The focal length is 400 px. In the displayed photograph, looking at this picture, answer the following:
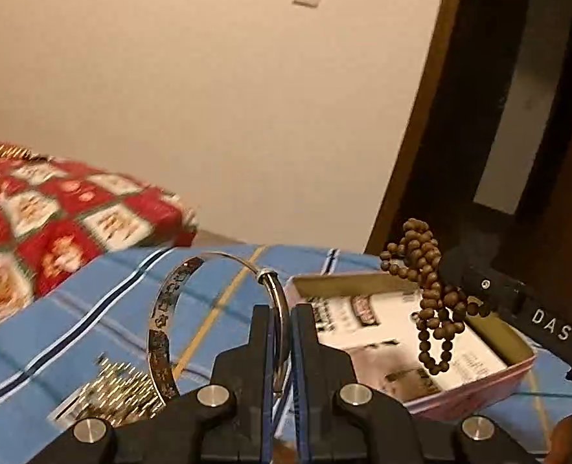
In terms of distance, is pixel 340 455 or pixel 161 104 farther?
pixel 161 104

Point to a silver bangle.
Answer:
(163, 318)

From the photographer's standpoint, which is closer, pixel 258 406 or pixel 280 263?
pixel 258 406

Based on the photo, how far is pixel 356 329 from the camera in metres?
0.35

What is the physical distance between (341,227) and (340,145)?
30.3 centimetres

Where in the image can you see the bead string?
(429,299)

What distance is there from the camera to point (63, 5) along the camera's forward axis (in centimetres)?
118.0

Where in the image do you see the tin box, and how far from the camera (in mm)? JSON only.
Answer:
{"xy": [501, 383], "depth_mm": 270}

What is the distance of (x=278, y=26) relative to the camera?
117.9cm

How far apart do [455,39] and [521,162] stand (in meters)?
1.11

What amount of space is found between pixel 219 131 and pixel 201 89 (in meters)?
0.16

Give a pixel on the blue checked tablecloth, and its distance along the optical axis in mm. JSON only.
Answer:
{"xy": [15, 389], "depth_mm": 186}

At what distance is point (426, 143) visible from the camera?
2.74 meters

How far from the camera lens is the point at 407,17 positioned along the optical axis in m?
1.12

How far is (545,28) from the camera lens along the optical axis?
2276 millimetres

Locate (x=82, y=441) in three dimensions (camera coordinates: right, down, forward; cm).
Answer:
(-3.9, 4.1, 6.2)

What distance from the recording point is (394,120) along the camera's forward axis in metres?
1.27

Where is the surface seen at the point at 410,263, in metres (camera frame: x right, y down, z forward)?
(0.077, 0.020, 0.238)

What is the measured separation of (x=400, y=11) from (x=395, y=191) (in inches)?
24.74

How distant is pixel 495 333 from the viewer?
1.124 feet

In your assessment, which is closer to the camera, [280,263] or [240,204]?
[280,263]
